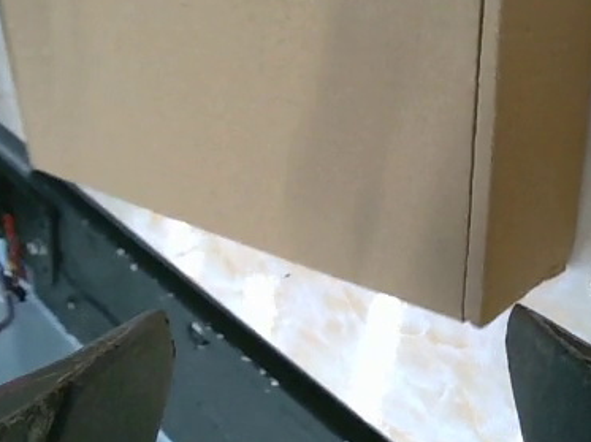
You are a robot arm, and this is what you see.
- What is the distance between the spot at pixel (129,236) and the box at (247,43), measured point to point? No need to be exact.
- 26 cm
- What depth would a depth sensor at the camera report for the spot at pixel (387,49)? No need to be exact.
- 16 cm
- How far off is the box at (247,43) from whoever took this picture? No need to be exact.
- 19 cm
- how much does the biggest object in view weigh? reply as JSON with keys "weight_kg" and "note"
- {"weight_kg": null, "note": "can't tell weight from a photo"}
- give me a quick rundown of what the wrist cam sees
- A plain brown cardboard box fills most of the upper frame, sitting over a shiny marbled surface. A dark green-grey rail or frame runs diagonally across the lower left, with something small and red at the far left edge. Dark gripper fingers poke in at the bottom left and bottom right.
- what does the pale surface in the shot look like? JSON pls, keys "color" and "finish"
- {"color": "off-white with tan marbling", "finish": "glossy, with light reflections"}
